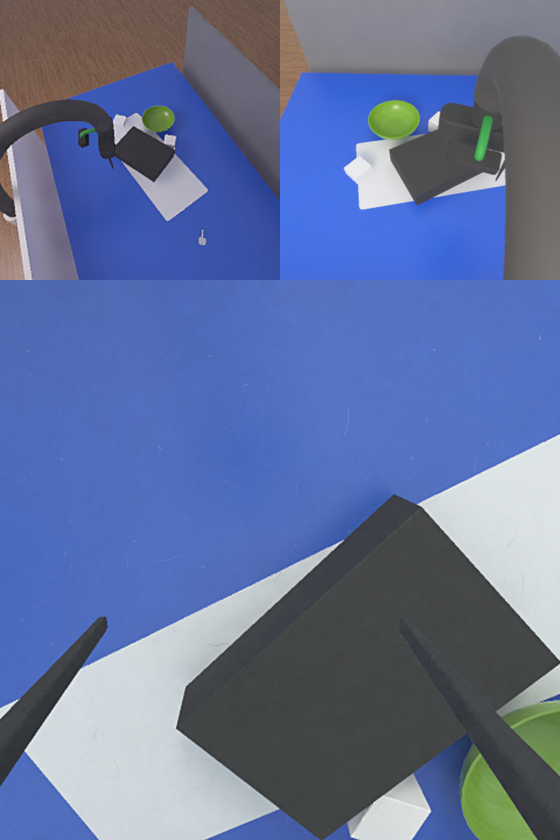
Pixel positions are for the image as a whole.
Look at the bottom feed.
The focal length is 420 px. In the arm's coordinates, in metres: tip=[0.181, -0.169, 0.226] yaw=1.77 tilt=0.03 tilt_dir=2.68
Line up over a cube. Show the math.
Cube: at (392, 814)
Where the gripper would land: (249, 517)
Error right in the image ≈ 0.120 m
Error up in the image ≈ -0.245 m
Image right, in the arm's axes = (cos(yaw), sin(yaw)) = (cos(1.77), sin(1.77)) = (-0.198, 0.980)
Image up, in the arm's axes = (-sin(yaw), cos(yaw)) = (-0.980, -0.198)
Move = error right × image right + error up × image up = 0.120 × (-0.198, 0.980) + (-0.245) × (-0.980, -0.198) = (0.216, 0.166) m
New position = tip + move = (0.181, -0.169) + (0.216, 0.166) = (0.397, -0.003) m
Distance to move = √(0.216² + 0.166²) = 0.272 m
Lined up already (within 0.02 m)? 0.272 ≥ 0.02, so no
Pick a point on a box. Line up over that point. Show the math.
Box: at (351, 675)
Where the gripper would land: (249, 517)
Error right in the image ≈ 0.075 m
Error up in the image ≈ -0.105 m
Image right, in the arm's axes = (cos(yaw), sin(yaw)) = (cos(1.77), sin(1.77)) = (-0.198, 0.980)
Image up, in the arm's axes = (-sin(yaw), cos(yaw)) = (-0.980, -0.198)
Move = error right × image right + error up × image up = 0.075 × (-0.198, 0.980) + (-0.105) × (-0.980, -0.198) = (0.088, 0.094) m
New position = tip + move = (0.181, -0.169) + (0.088, 0.094) = (0.269, -0.075) m
Distance to move = √(0.088² + 0.094²) = 0.129 m
Lined up already (within 0.02 m)? 0.129 ≥ 0.02, so no
